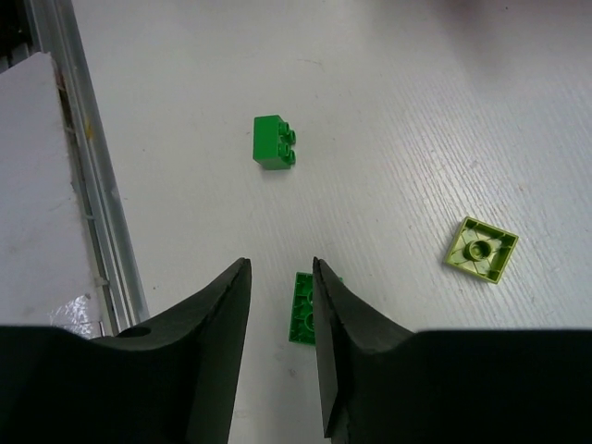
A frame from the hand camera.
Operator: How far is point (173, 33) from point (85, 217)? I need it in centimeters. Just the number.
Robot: 18.9
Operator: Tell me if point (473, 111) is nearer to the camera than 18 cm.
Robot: nope
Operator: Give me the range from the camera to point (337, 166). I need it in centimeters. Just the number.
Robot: 27.3
